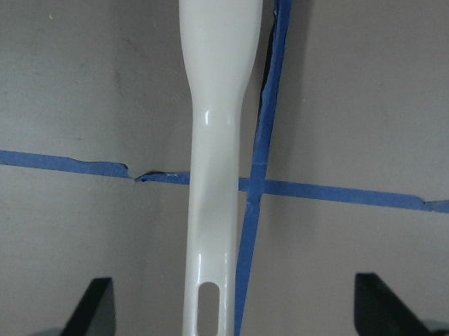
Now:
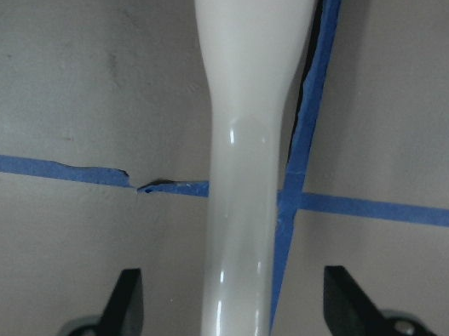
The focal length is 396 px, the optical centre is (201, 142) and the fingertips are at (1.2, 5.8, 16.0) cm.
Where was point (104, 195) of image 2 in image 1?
[107, 184]
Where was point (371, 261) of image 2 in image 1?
[322, 237]
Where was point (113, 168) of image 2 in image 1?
[116, 162]
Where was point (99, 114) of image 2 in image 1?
[105, 118]
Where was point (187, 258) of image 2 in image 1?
[174, 238]
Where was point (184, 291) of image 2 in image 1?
[172, 267]
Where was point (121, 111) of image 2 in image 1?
[123, 115]
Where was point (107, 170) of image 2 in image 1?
[111, 164]
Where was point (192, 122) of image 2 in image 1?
[178, 124]
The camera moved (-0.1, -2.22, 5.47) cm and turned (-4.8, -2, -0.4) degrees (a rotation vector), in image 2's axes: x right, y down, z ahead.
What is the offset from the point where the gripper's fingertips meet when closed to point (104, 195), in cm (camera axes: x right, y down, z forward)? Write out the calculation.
Same point in image 1: (107, 184)
Lens distortion: small
Corrected for the turn = (107, 184) rotated by (4.8, 2, 0.4) degrees = (122, 150)
Disparity in y = 150 − 195 = -45 px
Pixels from centre = 150 − 142 = 8 px
Depth = (focal length × move down − pixels from centre × move ahead) ÷ disparity = (396 × (-2.22) − 8 × 5.47) ÷ (-45) = (-879.12 − 43.76) ÷ (-45) = -922.88 ÷ (-45) = 20.5 cm
Right of the camera = (x − centre x) × depth ÷ focal length = (104 − 201) × 20.5 ÷ 396 = -5.0 cm
Down from the camera = (y − centre y) × depth ÷ focal length = (195 − 142) × 20.5 ÷ 396 = 2.7 cm
Offset = (right, down, depth) − fingertips = (-5.0, 2.7, 20.5) − (1.2, 5.8, 16.0) = (-6.2, -3.1, 4.5) cm
Between the fingers? no
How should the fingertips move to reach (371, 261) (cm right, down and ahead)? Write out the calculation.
Same point in image 1: (322, 237)
Lens distortion: small
Corrected for the turn = (322, 237) rotated by (4.8, 2, 0.4) degrees = (335, 204)
Disparity in y = 204 − 261 = -57 px
Pixels from centre = 204 − 142 = 62 px
Depth = (focal length × move down − pixels from centre × move ahead) ÷ disparity = (396 × (-2.22) − 62 × 5.47) ÷ (-57) = (-879.12 − 339.14) ÷ (-57) = -1218.26 ÷ (-57) = 21.4 cm
Right of the camera = (x − centre x) × depth ÷ focal length = (371 − 201) × 21.4 ÷ 396 = 9.2 cm
Down from the camera = (y − centre y) × depth ÷ focal length = (261 − 142) × 21.4 ÷ 396 = 6.4 cm
Offset = (right, down, depth) − fingertips = (9.2, 6.4, 21.4) − (1.2, 5.8, 16.0) = (8.0, 0.6, 5.4) cm
Between the fingers? no
